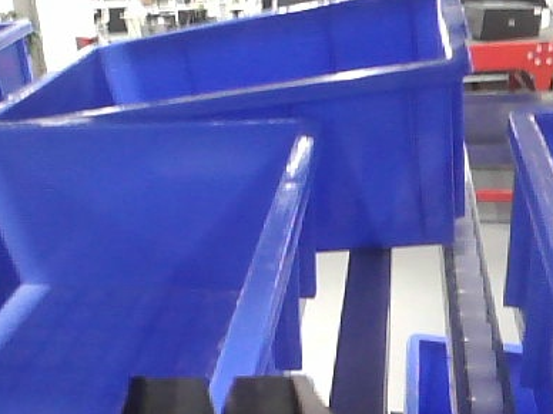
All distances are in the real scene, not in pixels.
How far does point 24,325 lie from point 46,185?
0.132 meters

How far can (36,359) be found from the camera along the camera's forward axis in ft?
1.941

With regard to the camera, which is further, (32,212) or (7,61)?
(7,61)

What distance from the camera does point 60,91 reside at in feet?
2.776

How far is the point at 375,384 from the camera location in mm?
511

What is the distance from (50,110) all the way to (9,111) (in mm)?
87

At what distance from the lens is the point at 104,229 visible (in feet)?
2.163

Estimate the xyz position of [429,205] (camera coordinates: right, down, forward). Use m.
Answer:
(0.136, -0.001, 0.651)

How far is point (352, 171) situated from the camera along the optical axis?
2.115 ft

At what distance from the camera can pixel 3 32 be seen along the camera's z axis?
1075mm

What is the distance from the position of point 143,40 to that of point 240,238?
448 millimetres

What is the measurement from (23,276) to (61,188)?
120 mm

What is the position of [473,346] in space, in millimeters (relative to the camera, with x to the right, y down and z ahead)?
(156, 112, 580)

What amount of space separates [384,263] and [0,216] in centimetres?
37.1

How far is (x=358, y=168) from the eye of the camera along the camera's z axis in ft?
2.109

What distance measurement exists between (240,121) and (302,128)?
5.4cm

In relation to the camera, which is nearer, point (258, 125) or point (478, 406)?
point (478, 406)

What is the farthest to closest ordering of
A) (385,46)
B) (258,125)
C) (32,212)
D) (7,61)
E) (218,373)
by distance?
(7,61)
(385,46)
(32,212)
(258,125)
(218,373)

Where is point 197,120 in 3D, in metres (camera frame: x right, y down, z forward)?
(-0.071, -0.078, 0.631)

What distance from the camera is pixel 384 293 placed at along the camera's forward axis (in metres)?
0.629

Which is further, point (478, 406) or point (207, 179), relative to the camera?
point (207, 179)

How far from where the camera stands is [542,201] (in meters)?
0.440

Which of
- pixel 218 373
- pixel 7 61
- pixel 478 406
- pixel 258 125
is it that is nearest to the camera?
pixel 218 373
